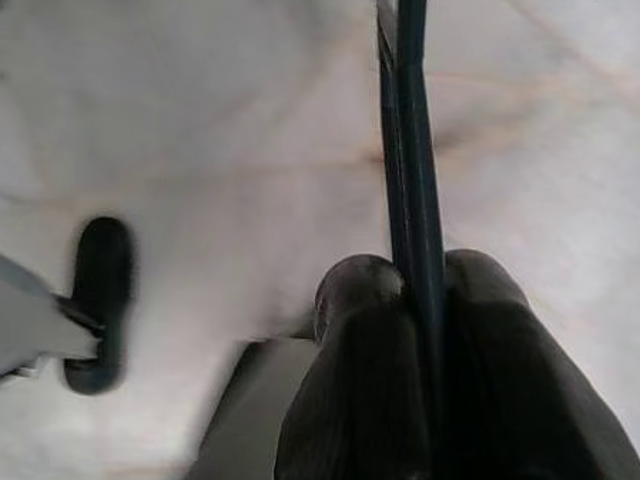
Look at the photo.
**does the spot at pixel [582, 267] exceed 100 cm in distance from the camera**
no

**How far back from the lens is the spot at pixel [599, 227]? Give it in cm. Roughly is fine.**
62

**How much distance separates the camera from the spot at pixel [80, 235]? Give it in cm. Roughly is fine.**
64

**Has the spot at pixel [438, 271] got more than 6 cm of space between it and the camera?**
yes

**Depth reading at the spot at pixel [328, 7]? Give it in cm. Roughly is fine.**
63

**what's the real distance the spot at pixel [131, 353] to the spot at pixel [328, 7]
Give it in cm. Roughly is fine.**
44

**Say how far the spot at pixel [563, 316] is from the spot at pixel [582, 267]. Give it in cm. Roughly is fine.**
6

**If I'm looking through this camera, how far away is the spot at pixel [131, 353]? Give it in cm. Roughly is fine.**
64

